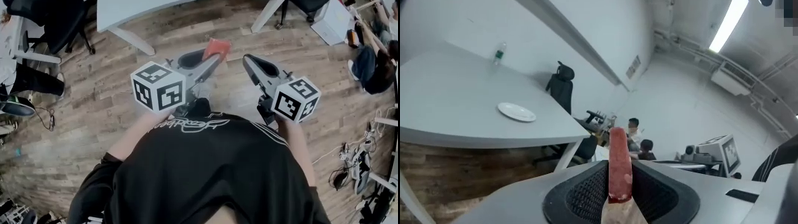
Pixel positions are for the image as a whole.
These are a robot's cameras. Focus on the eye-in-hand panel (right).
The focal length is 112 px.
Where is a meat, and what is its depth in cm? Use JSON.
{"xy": [619, 161], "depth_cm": 9.7}
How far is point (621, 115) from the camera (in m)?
3.162
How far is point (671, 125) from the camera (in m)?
2.684
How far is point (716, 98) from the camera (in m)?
2.394
